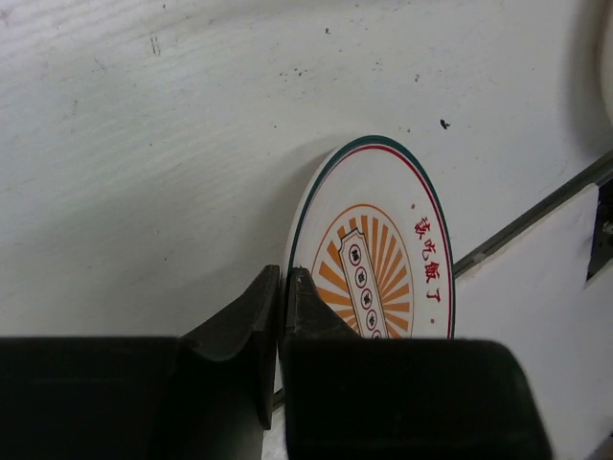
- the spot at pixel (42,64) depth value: 139 millimetres.
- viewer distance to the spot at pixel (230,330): 83 millimetres.
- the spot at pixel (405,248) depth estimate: 212 millimetres.
